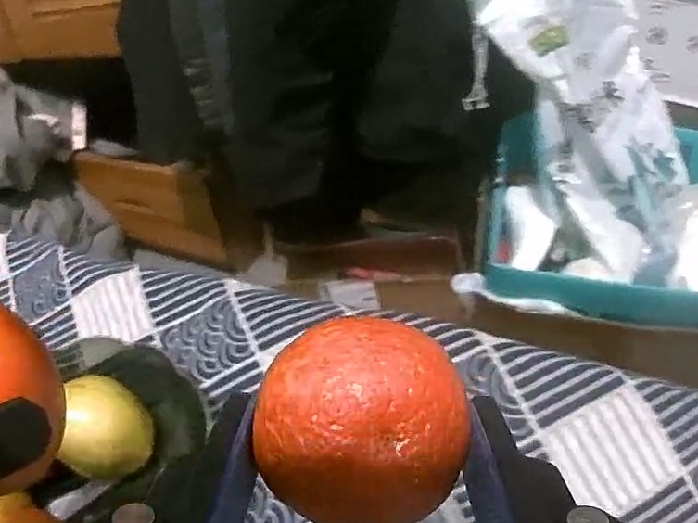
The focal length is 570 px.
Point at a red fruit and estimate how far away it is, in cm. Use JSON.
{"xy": [360, 411], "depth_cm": 9.8}
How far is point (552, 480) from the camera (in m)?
0.087
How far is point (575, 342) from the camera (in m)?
0.522
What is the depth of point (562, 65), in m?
0.460
